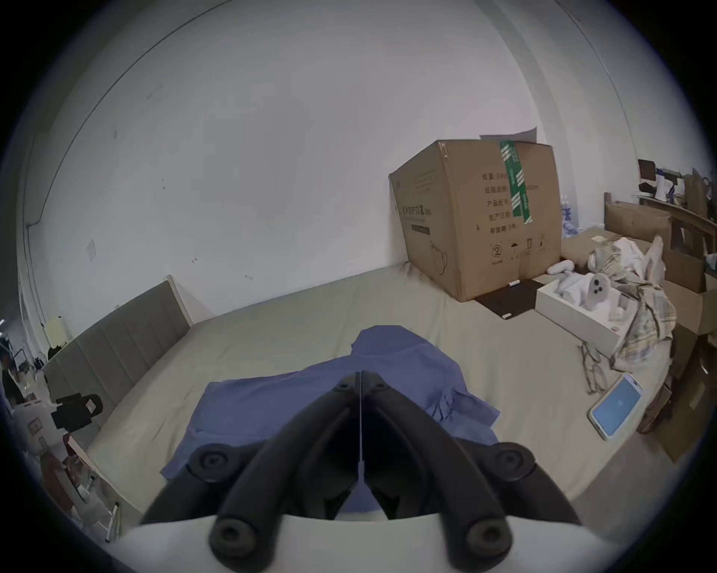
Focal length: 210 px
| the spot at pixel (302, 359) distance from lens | 56.0 cm |
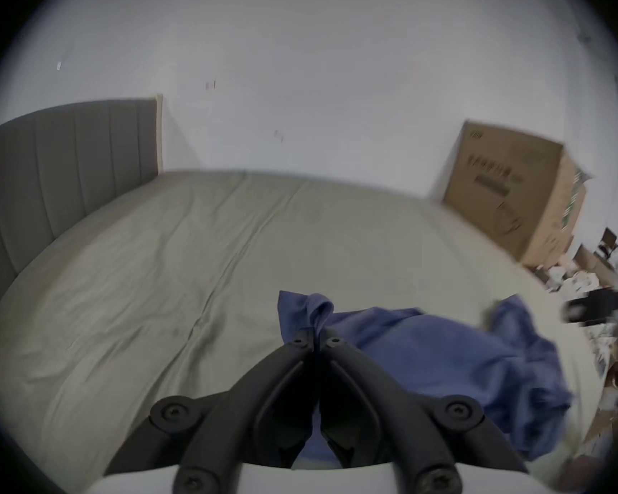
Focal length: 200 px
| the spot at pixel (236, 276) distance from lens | 28.2 cm |
